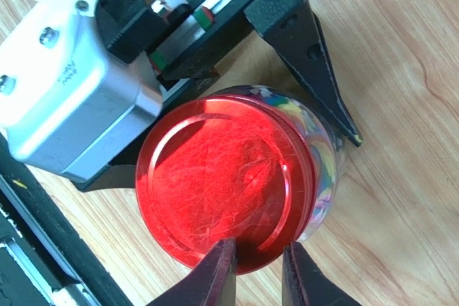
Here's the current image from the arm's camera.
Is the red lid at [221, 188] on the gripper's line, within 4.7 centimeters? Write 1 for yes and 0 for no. 1
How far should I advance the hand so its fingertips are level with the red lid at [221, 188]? 14 millimeters.
